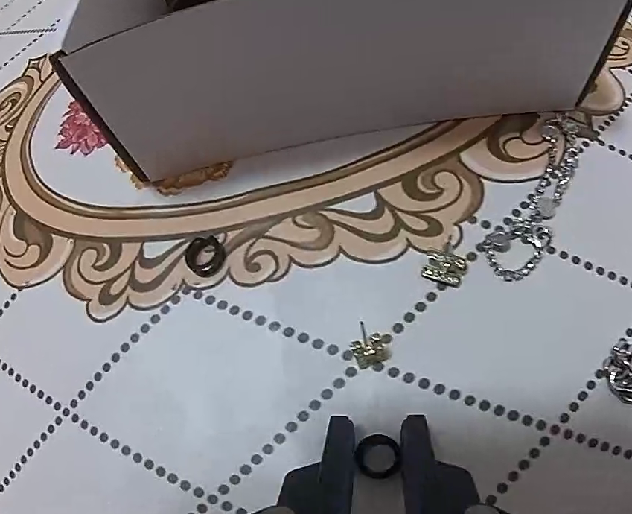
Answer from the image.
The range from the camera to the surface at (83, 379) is 5.6 in.
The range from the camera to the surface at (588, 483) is 4.2 in.
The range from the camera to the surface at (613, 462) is 4.3 in.
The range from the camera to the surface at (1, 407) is 5.6 in.
